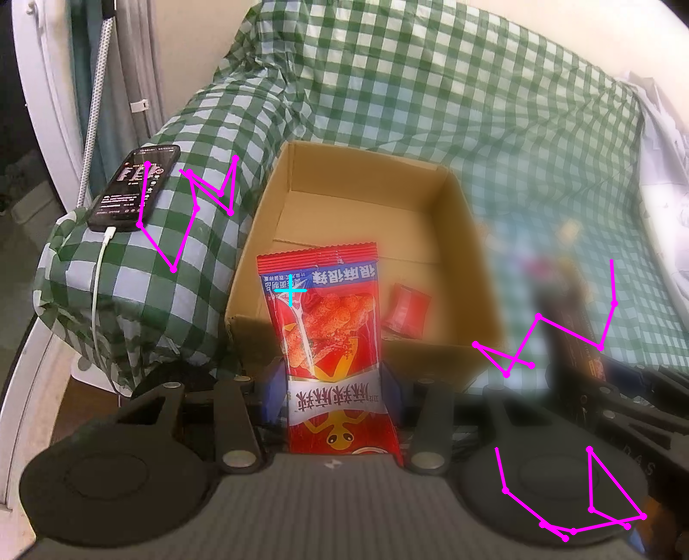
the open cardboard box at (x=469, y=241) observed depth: 16in
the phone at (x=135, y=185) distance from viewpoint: 12in
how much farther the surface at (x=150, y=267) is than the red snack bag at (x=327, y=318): 5in
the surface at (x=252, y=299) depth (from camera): 15in
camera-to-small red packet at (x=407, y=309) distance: 16in
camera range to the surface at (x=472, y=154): 26in
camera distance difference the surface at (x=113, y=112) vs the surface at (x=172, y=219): 11in
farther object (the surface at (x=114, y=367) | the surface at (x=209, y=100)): The surface at (x=209, y=100)
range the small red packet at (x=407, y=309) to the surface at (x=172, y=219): 12in
